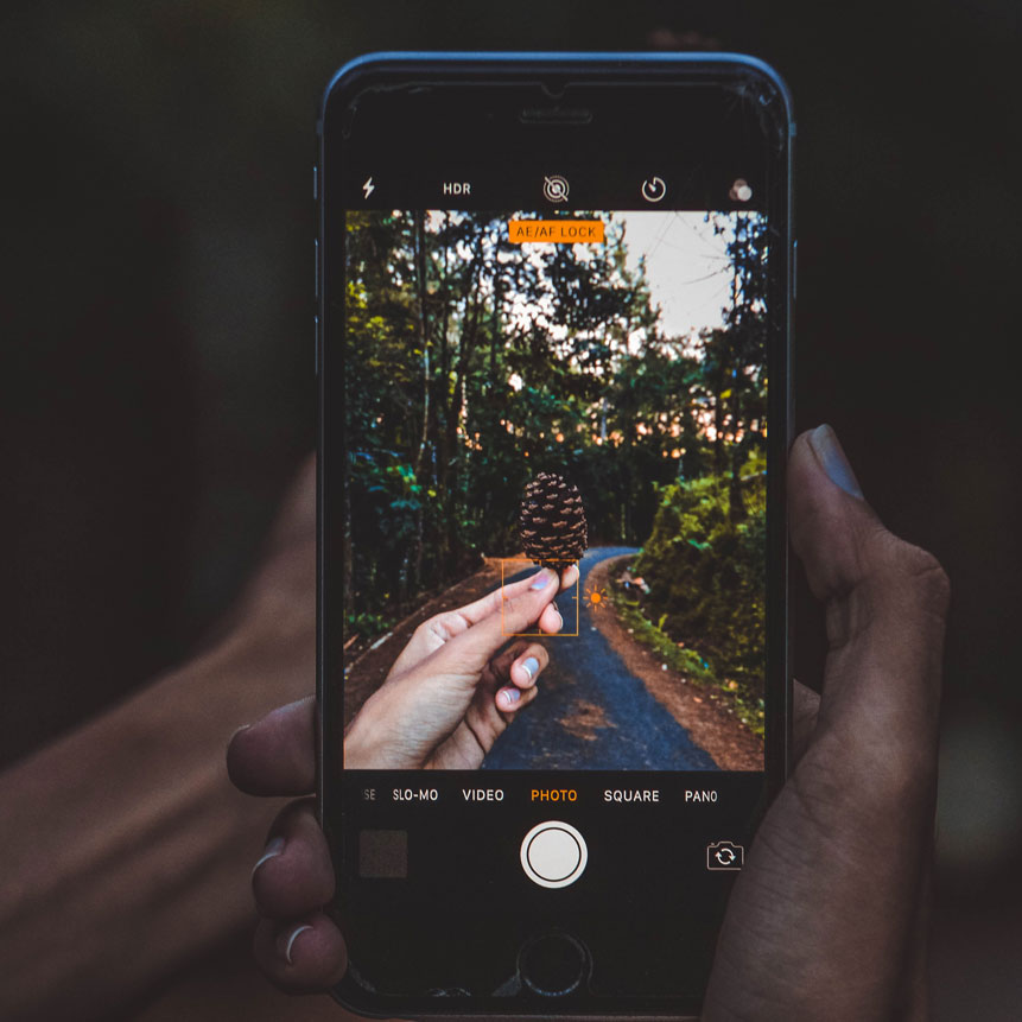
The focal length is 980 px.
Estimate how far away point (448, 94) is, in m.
0.139
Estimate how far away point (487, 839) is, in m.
0.137
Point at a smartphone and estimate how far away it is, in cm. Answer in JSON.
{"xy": [579, 463], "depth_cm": 14.4}
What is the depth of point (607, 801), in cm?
13.8
